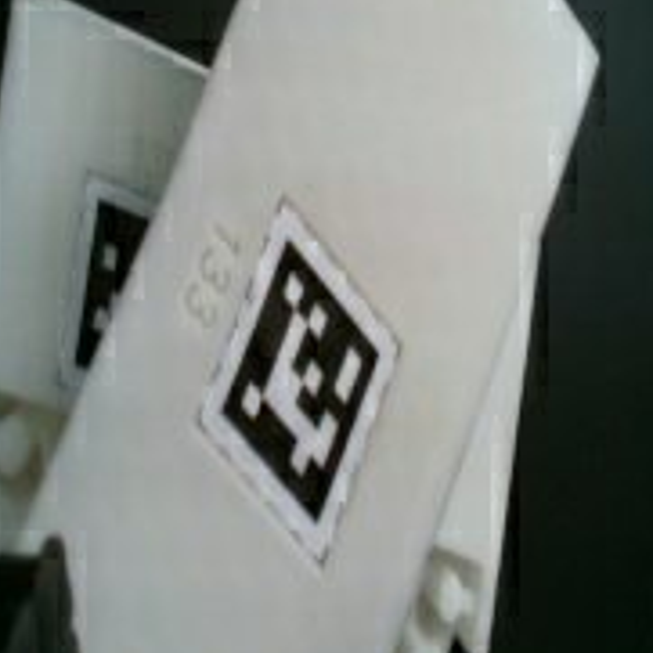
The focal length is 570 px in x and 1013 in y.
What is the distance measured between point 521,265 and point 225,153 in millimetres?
53

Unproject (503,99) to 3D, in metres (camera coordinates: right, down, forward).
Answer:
(0.031, -0.023, 0.100)

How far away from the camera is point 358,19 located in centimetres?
9.4

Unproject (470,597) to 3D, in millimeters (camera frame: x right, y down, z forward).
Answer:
(35, 37, 139)

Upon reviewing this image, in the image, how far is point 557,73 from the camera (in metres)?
0.10

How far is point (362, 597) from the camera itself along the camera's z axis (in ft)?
0.31

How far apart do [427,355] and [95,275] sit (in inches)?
2.59

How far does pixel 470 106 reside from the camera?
0.325ft

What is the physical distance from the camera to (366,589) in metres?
0.10

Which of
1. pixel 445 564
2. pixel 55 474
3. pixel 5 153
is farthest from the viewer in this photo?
pixel 445 564

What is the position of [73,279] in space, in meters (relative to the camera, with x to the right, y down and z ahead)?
(-0.050, -0.005, 0.112)

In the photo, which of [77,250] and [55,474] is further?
[77,250]

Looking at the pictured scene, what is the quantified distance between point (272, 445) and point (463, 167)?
0.04 meters

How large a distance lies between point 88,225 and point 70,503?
39 millimetres

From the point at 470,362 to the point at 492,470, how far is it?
0.04 m

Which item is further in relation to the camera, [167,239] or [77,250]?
[77,250]

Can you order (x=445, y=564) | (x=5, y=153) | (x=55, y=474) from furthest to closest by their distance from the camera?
(x=445, y=564) > (x=5, y=153) > (x=55, y=474)

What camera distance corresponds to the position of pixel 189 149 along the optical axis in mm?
88

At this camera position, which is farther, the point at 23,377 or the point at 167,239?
the point at 23,377

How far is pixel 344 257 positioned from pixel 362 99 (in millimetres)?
15

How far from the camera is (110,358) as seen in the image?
0.284ft

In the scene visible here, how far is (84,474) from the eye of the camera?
8.6cm

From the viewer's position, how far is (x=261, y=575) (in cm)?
9.2
